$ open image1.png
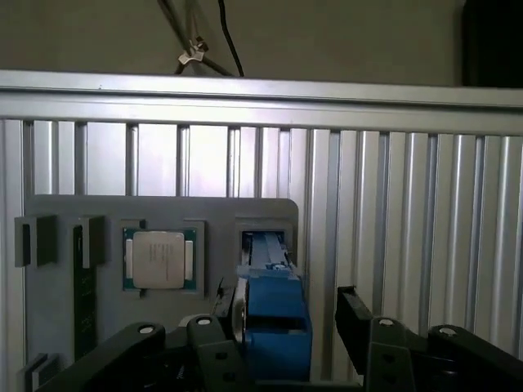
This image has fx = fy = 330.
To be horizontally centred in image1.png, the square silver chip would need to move right.
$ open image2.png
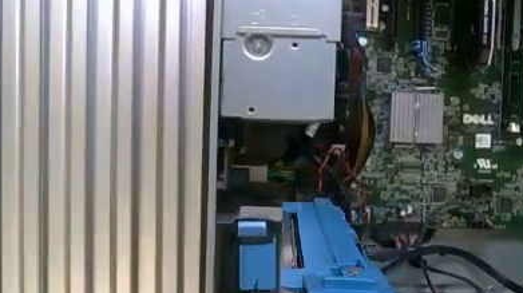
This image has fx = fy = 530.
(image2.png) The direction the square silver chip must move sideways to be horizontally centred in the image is left.
